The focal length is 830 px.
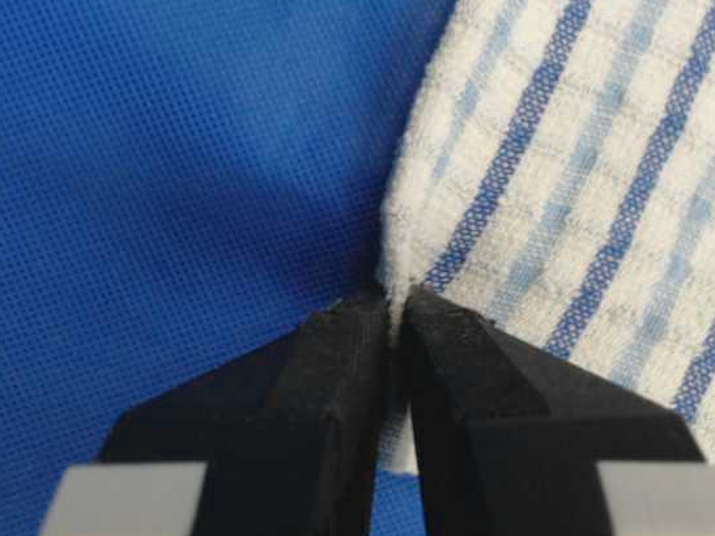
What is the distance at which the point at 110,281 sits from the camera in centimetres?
15.7

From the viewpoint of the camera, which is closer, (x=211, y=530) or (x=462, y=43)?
(x=211, y=530)

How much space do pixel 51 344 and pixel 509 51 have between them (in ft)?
0.355

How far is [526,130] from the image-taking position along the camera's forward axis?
0.570 ft

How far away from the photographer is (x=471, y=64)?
0.171 meters

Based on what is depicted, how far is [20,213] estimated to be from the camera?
0.157m

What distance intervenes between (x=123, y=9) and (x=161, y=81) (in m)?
0.015

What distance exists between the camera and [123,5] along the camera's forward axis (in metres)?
0.156

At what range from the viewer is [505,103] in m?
0.173

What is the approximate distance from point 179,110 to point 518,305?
79mm

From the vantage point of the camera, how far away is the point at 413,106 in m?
0.169

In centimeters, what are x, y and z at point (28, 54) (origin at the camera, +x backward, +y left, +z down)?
(-15.6, 6.1, -4.0)

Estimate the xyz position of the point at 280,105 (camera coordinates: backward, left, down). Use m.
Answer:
(-0.160, 0.015, -0.031)

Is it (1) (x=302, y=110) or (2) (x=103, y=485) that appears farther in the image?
(1) (x=302, y=110)

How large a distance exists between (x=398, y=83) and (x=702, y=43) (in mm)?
69

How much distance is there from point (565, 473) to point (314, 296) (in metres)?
0.093

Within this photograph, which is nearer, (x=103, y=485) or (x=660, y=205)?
(x=103, y=485)

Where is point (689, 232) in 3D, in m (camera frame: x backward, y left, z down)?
(-0.177, -0.071, -0.008)

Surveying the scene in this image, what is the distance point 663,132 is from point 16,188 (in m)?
0.132

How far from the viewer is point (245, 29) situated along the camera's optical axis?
0.522ft

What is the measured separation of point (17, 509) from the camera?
0.155 metres
